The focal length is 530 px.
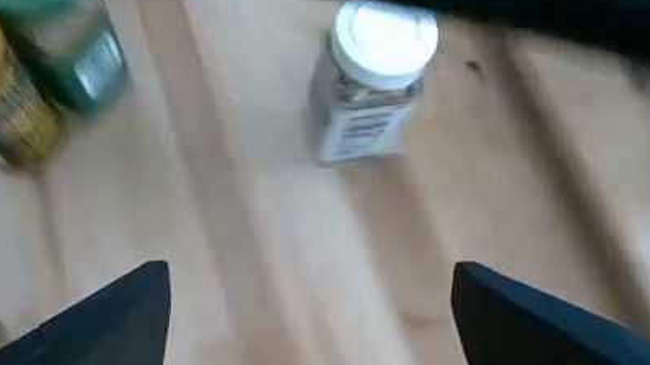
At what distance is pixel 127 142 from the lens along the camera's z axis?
311 millimetres

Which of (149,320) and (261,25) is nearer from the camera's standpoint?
(149,320)

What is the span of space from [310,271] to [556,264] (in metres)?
0.146

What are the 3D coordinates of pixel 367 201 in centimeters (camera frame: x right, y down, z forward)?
(2.4, 1.1, 32.2)

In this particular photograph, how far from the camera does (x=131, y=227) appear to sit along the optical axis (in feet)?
0.965

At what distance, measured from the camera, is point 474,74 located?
1.192 feet

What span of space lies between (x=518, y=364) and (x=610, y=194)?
244mm

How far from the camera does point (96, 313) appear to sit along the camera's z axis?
0.248 ft

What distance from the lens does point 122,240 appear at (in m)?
0.291

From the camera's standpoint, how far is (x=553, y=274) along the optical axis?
0.325m

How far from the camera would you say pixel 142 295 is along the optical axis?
8.4 centimetres

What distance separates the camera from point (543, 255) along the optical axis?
328 millimetres

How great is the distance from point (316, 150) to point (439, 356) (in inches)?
5.36

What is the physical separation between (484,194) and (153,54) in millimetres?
226

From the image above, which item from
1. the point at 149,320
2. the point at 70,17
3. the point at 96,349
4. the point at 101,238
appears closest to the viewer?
the point at 96,349

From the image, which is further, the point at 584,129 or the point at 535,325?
the point at 584,129

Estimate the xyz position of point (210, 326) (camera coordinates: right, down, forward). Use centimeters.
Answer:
(-6.3, 7.9, 28.4)

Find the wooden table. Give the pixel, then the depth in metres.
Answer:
(271, 323), 0.290 metres
